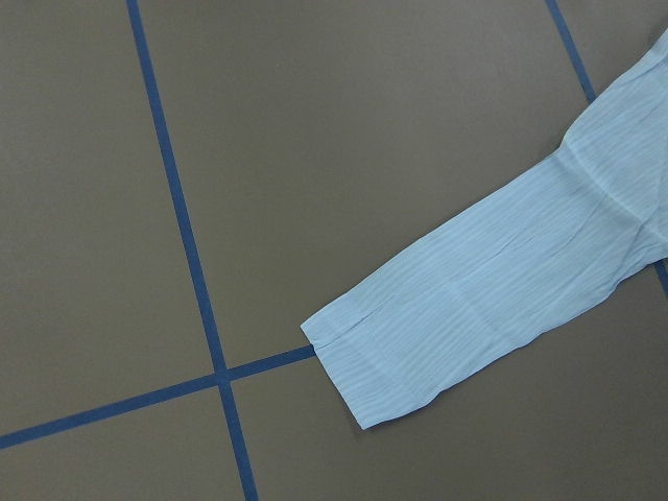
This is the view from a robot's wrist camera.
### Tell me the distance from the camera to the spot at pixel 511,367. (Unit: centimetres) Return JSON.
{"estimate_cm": 41.0}

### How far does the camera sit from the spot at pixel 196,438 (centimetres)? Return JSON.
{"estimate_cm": 38.5}

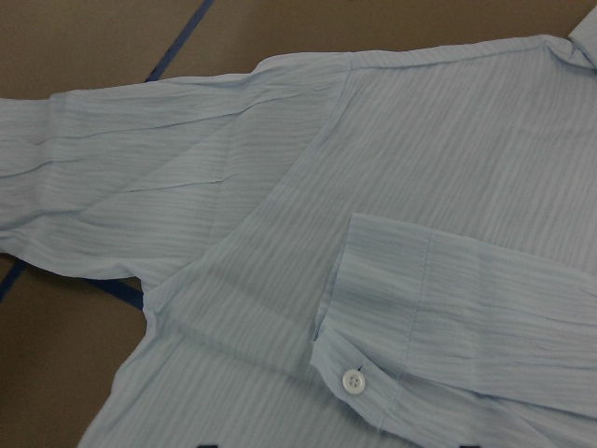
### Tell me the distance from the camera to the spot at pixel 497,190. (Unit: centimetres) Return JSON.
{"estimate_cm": 26.5}

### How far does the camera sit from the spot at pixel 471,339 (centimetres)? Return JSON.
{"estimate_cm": 23.0}

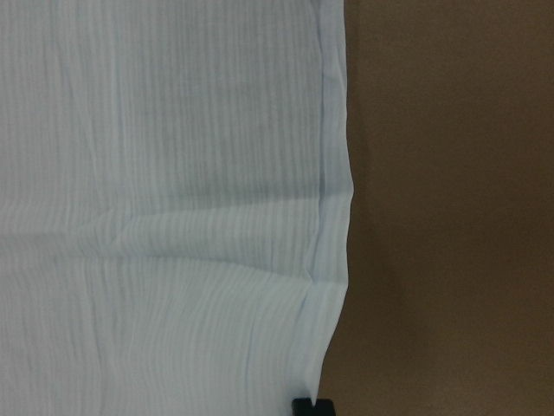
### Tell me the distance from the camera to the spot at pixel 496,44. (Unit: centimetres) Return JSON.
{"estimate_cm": 19.9}

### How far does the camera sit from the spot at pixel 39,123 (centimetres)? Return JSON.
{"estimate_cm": 24.3}

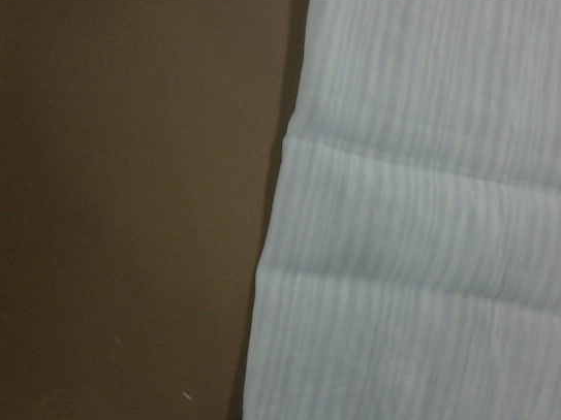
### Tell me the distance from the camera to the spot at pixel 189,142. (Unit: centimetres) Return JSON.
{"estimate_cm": 15.3}

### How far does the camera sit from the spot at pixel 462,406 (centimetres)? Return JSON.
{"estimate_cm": 16.2}

